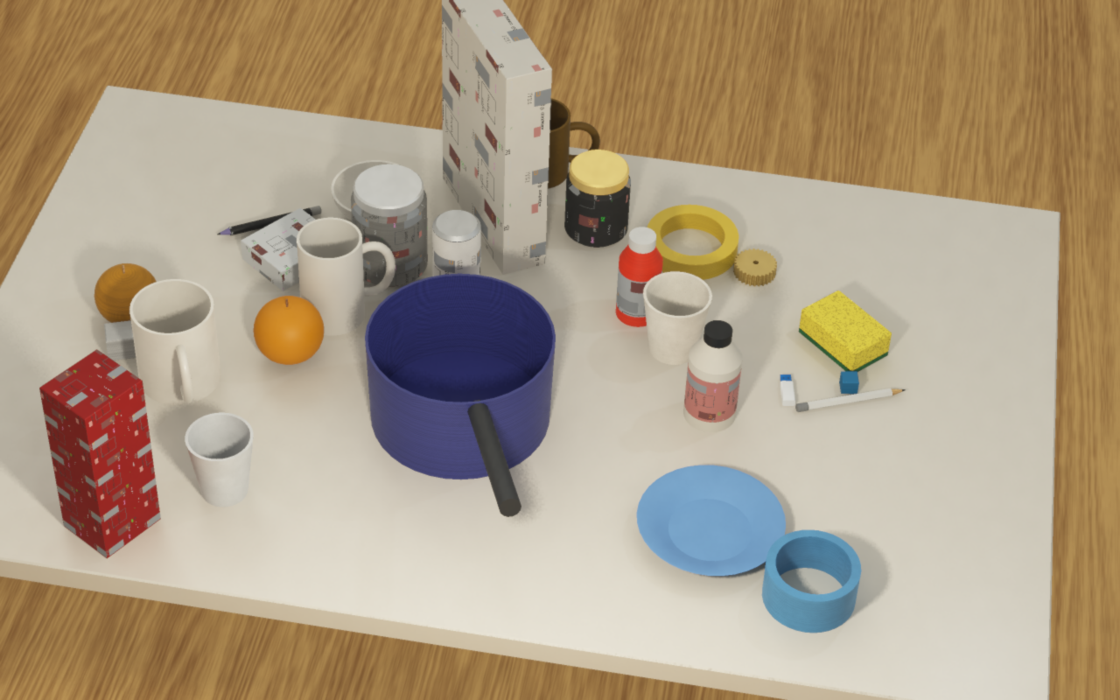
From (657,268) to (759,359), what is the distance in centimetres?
15.3

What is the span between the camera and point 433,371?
2.51 metres

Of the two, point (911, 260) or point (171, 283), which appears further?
point (911, 260)

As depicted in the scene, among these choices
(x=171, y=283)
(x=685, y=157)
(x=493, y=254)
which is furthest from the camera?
(x=685, y=157)

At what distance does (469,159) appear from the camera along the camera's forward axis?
2.64 m

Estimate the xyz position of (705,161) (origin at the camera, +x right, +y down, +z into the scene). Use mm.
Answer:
(250, -323, 3910)

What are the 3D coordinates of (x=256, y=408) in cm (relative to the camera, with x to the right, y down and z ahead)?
(-32.8, 6.3, 246.5)

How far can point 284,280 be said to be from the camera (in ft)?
8.51

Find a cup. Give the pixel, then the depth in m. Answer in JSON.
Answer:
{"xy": [220, 457], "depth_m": 2.377}

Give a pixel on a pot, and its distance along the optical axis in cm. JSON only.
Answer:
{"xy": [461, 363], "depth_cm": 252.0}

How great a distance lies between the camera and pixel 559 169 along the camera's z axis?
273.9 centimetres

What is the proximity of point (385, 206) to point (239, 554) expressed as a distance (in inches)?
17.55

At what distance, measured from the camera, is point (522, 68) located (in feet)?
8.05

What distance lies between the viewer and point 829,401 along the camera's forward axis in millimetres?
2488

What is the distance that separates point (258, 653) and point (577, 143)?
1.22m

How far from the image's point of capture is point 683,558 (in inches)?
91.13

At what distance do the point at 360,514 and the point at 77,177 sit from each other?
65.3 cm

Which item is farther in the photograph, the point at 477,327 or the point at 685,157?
the point at 685,157

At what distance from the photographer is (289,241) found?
2.62 m
